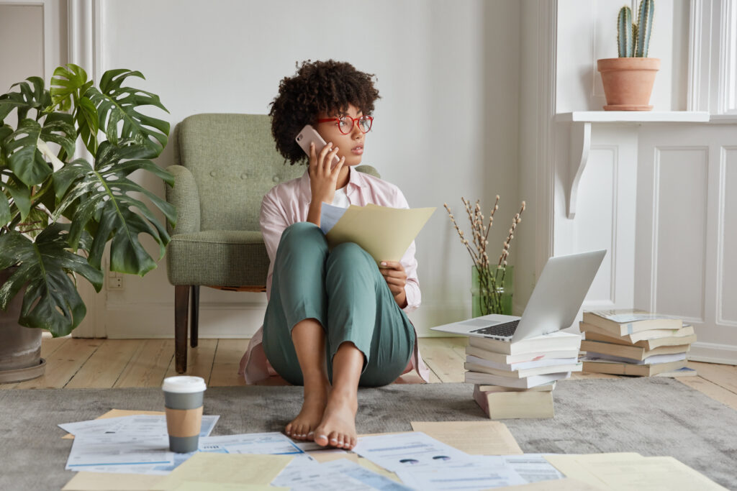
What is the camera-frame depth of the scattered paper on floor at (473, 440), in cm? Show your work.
Edge pixels: (414, 431), (509, 431)
Real span parallel to the image plane ≈ 22.1 cm
Span in pixels = 509 − 414 = 95 px
Focal length ≈ 1460 px
Distance from the camera = focal length × real span ÷ span in pixels = 1460 × 22.1 ÷ 95 = 339.6 cm
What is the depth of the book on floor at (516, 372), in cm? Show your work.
Edge pixels: (466, 369), (581, 370)
Real span parallel to the image plane ≈ 27.8 cm
Span in pixels = √((581 − 466)² + (370 − 369)²) = 115 px
Distance from the camera = focal length × real span ÷ span in pixels = 1460 × 27.8 ÷ 115 = 352.9 cm
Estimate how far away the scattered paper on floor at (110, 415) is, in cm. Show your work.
Edge pixels: (61, 438), (162, 411)
Real span parallel to the image plane ≈ 24.9 cm
Span in pixels = √((162 − 61)² + (438 − 411)²) = 105 px
Distance from the camera = focal length × real span ÷ span in pixels = 1460 × 24.9 ÷ 105 = 346.2 cm
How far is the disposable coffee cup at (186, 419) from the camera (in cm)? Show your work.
Edge pixels: (184, 375), (184, 453)
Real span parallel to the image plane ≈ 16.7 cm
Span in pixels = 453 − 375 = 78 px
Distance from the camera = focal length × real span ÷ span in pixels = 1460 × 16.7 ÷ 78 = 312.6 cm
